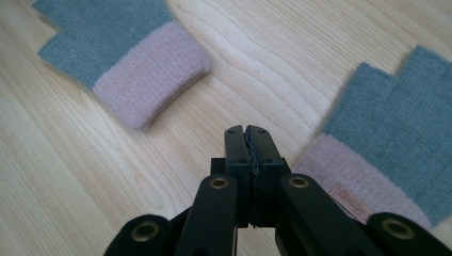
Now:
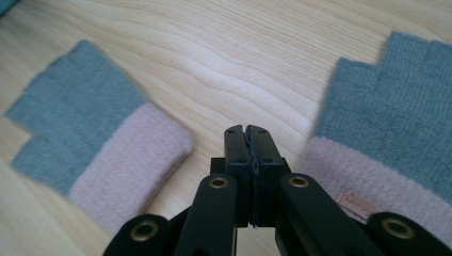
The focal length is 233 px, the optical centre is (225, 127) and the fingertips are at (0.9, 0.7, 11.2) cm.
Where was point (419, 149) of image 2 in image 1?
[412, 162]
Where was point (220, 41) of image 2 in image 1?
[248, 19]
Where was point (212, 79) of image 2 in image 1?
[235, 57]
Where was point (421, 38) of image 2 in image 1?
[443, 58]
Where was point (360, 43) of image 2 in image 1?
[385, 50]
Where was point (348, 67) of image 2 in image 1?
[367, 73]
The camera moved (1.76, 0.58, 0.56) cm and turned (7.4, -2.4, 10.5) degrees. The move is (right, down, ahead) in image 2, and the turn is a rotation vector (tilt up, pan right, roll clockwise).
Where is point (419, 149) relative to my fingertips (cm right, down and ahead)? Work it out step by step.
In image 1: (412, 162)
Lens distortion: small
Corrected for the turn = (412, 162) rotated by (-7.4, 2.4, -10.5) degrees = (439, 157)
Disparity in x = 439 − 419 = 20 px
Pixels from centre = 439 − 225 = 214 px
Depth = (focal length × move right − pixels from centre × move ahead) ÷ disparity = (233 × 1.76 − 214 × 0.56) ÷ 20 = (410.08 − 119.84) ÷ 20 = 290.24 ÷ 20 = 14.5 cm
Right of the camera ≈ 12.3 cm
Down from the camera ≈ 1.4 cm
Offset = (right, down, depth) − fingertips = (12.3, 1.4, 14.5) − (0.9, 0.7, 11.2) = (11.4, 0.7, 3.3) cm
If I closed now, would that point be between the fingertips? no
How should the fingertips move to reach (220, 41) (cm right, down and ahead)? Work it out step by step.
In image 1: (248, 19)
Lens distortion: small
Corrected for the turn = (248, 19) rotated by (-7.4, 2.4, -10.5) degrees = (240, 50)
Disparity in x = 240 − 220 = 20 px
Pixels from centre = 240 − 225 = 15 px
Depth = (focal length × move right − pixels from centre × move ahead) ÷ disparity = (233 × 1.76 − 15 × 0.56) ÷ 20 = (410.08 − 8.4) ÷ 20 = 401.68 ÷ 20 = 20.1 cm
Right of the camera = (x − centre x) × depth ÷ focal length = (220 − 225) × 20.1 ÷ 233 = -0.4 cm
Down from the camera = (y − centre y) × depth ÷ focal length = (41 − 127) × 20.1 ÷ 233 = -7.4 cm
Offset = (right, down, depth) − fingertips = (-0.4, -7.4, 20.1) − (0.9, 0.7, 11.2) = (-1.3, -8.1, 8.9) cm
If I closed now, would that point be between the fingertips? no
